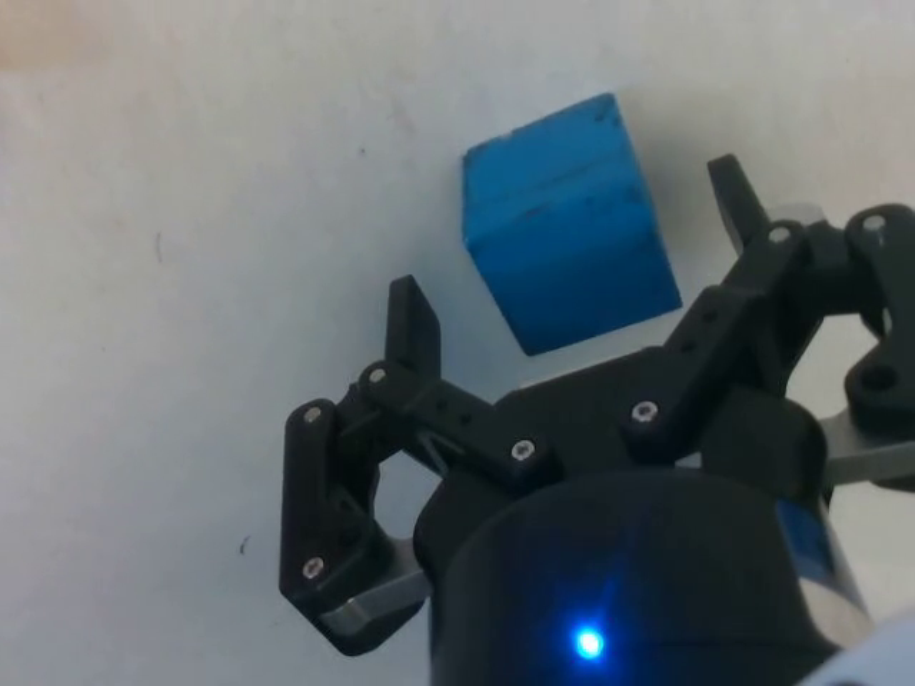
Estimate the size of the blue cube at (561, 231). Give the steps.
Real span ≈ 6.7 cm
Opposite edges: (524, 127), (598, 333)
Span in pixels = √((598 - 524)² + (333 - 127)²) = 219 px
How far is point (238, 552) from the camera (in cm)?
41.9
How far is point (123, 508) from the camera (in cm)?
39.6
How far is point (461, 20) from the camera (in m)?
0.25
